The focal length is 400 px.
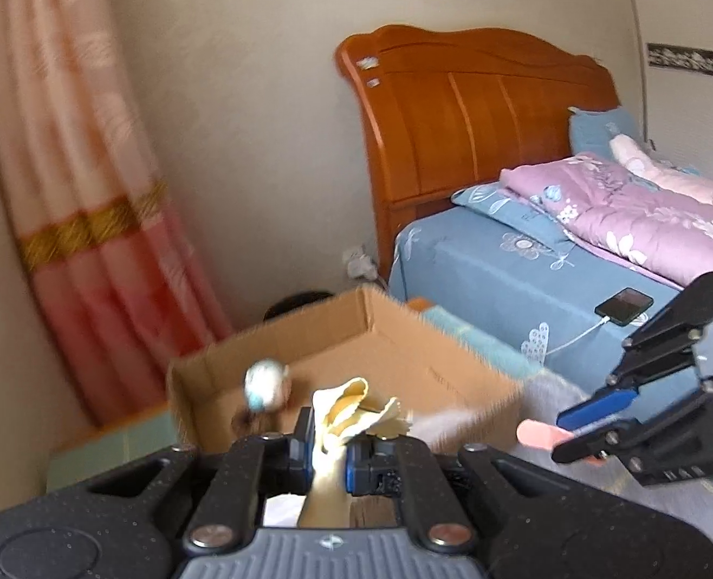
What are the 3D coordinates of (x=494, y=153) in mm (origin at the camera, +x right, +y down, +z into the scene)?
(489, -485, 1317)

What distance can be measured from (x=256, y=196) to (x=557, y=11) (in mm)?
1797

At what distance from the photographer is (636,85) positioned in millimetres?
2032

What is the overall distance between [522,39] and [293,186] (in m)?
1.194

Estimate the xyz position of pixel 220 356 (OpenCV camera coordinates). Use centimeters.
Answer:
(-14.7, 7.1, 41.4)

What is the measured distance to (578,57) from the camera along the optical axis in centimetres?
156.7

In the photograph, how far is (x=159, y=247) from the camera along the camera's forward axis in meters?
0.695

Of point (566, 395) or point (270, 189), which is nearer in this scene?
point (566, 395)

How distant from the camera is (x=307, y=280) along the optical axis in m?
1.322

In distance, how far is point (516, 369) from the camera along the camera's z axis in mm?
421

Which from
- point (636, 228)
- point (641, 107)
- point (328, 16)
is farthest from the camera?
point (641, 107)

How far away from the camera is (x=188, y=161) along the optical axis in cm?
100.7

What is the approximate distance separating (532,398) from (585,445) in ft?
0.565

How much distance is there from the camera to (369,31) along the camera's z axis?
1.135 m

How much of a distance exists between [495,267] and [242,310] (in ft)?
2.487

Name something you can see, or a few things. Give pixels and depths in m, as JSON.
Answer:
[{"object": "open cardboard box", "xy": [390, 337], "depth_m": 0.476}, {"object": "pale yellow cloth", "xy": [352, 418], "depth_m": 0.120}, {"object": "phone", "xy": [626, 305], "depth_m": 0.692}, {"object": "wooden headboard", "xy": [471, 121], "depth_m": 1.252}, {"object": "curtain", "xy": [81, 202], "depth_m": 0.567}]

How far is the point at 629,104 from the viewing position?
200.3 centimetres

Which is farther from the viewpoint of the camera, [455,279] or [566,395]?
[455,279]
